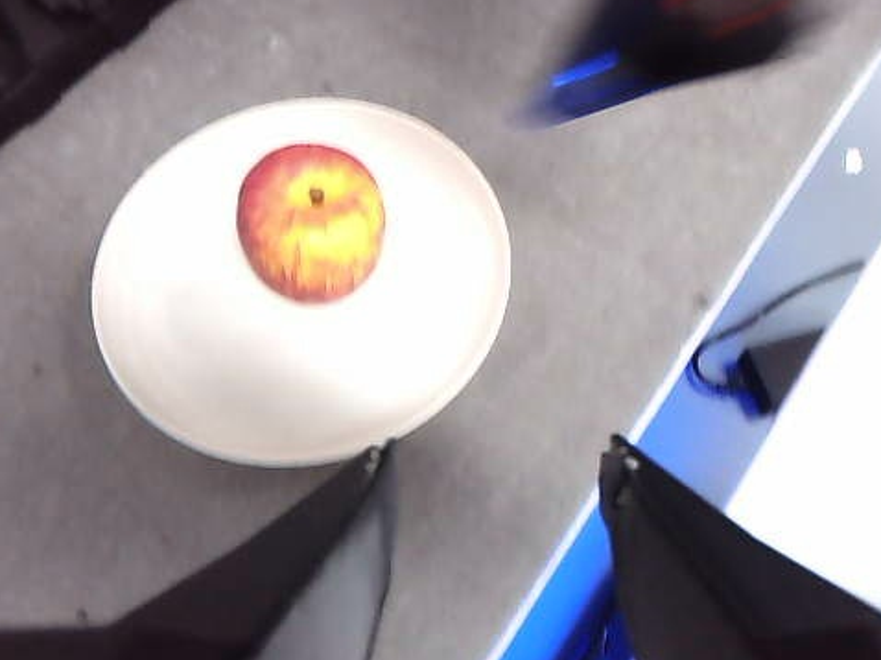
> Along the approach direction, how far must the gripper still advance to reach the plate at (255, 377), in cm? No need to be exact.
approximately 26 centimeters
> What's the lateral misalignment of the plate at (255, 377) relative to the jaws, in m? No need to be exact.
left 0.12 meters
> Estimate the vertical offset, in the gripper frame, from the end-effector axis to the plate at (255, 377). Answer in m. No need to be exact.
down 0.11 meters
